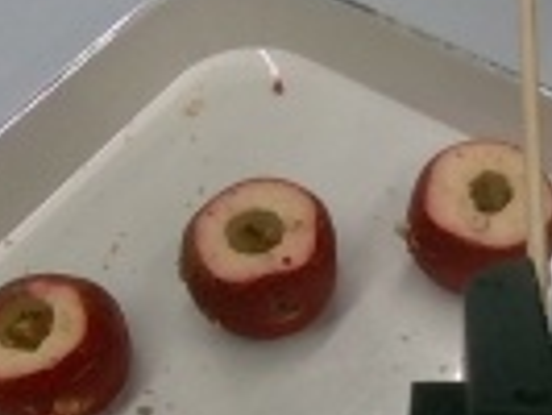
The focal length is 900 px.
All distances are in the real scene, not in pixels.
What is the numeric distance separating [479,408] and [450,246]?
96mm

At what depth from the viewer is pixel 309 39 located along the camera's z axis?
22.2 cm

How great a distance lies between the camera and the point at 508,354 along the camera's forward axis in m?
0.080

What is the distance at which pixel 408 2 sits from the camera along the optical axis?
239 millimetres

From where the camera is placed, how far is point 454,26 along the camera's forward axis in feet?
0.760

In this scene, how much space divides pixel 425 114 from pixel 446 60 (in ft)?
0.050

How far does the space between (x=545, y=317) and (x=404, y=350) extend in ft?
0.292

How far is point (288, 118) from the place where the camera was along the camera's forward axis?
0.216 metres

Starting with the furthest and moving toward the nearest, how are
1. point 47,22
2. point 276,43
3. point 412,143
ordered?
point 47,22
point 276,43
point 412,143

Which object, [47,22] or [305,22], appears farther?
[47,22]

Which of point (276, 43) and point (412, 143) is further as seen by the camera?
point (276, 43)

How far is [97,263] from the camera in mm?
198

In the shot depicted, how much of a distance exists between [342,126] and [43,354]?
0.280ft

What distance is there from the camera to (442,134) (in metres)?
0.206

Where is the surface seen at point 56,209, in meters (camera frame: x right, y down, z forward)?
(-0.046, 0.001, 0.209)

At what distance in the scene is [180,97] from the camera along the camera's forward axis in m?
0.224

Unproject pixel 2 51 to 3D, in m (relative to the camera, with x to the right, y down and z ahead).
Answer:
(-0.066, -0.038, 0.246)
